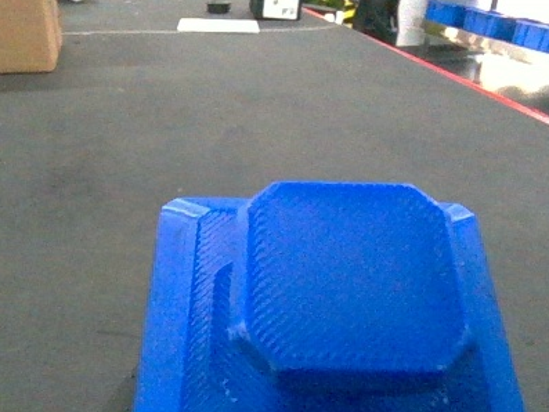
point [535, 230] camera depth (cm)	60.2
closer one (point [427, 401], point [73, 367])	point [427, 401]
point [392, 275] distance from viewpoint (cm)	6.3
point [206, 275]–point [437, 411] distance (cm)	3.2
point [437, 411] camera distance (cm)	6.3
